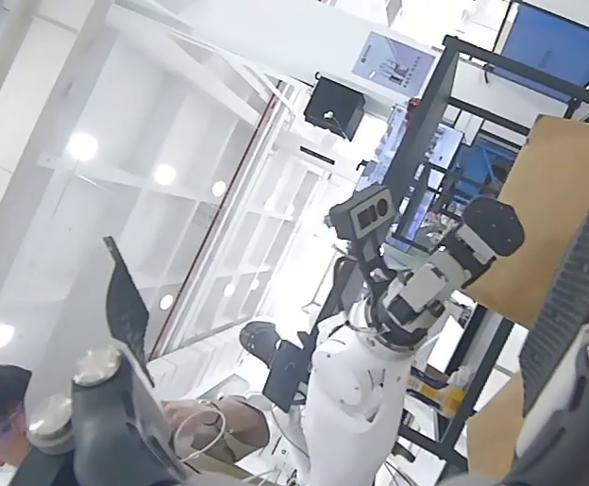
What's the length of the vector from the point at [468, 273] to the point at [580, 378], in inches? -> 13.7
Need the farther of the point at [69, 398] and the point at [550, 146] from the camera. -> point at [550, 146]
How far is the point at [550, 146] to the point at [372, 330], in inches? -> 10.9
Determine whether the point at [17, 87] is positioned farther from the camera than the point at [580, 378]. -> Yes.
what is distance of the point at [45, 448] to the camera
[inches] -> 3.3
